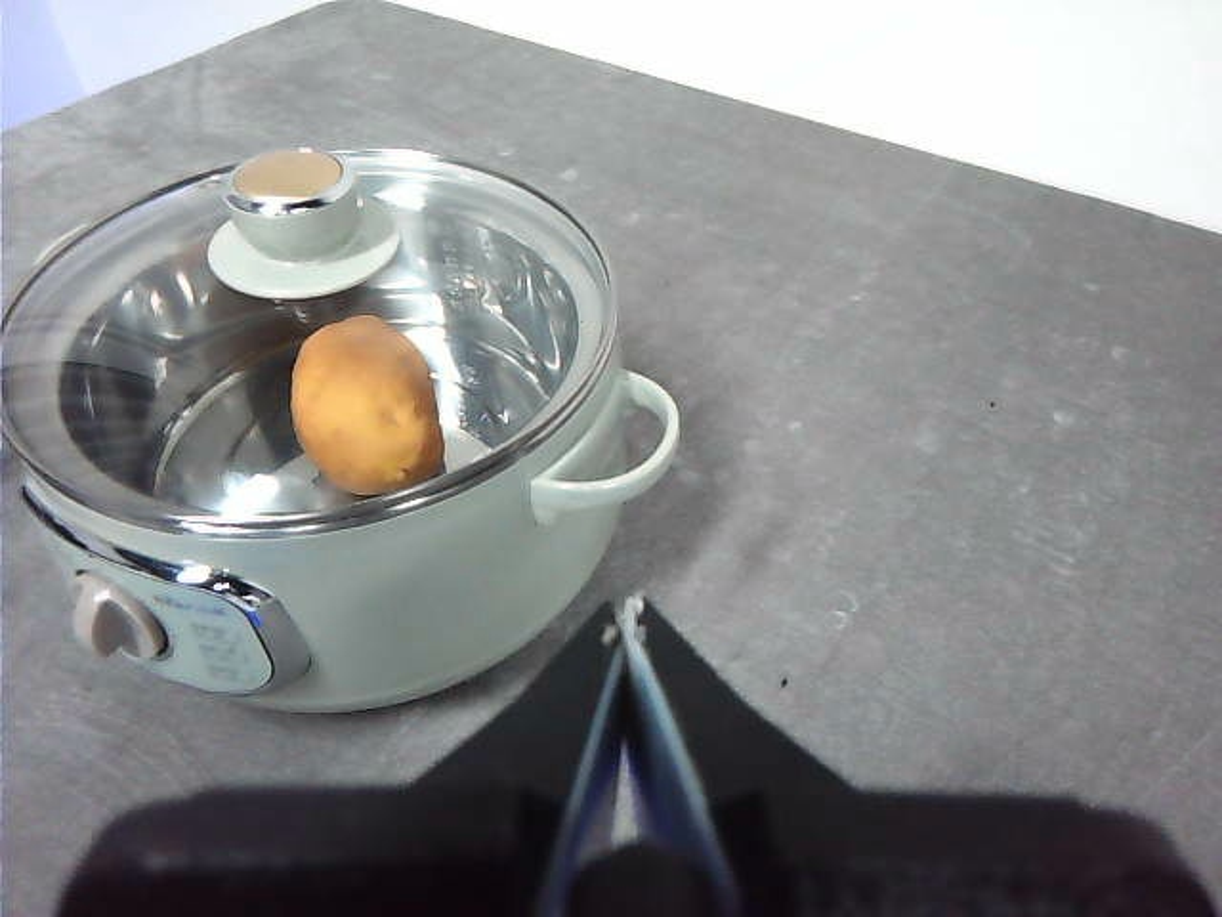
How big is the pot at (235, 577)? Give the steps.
Real size ≈ 22.0 cm
Edges: (49, 535), (615, 317)
Size in pixels = √((615 - 49)² + (535 - 317)²) = 607 px
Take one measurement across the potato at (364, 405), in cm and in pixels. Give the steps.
Real size ≈ 6.0 cm
Edges: (293, 421), (433, 391)
Size in pixels = √((433 - 293)² + (421 - 391)²) = 143 px
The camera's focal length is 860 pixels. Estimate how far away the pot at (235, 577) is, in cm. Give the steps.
Depth = focal length × real size / size in pixels = 860 × 22.0 / 607 = 31.2 cm
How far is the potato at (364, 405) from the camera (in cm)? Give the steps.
Depth = focal length × real size / size in pixels = 860 × 6.0 / 143 = 36.1 cm
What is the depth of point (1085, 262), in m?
0.623
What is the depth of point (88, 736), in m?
0.364
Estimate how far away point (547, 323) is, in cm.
41.1
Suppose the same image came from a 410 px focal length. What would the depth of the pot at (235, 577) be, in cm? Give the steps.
Depth = focal length × real size / size in pixels = 410 × 22.0 / 607 = 14.9 cm
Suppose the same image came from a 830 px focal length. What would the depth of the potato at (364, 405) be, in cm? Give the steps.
Depth = focal length × real size / size in pixels = 830 × 6.0 / 143 = 34.8 cm
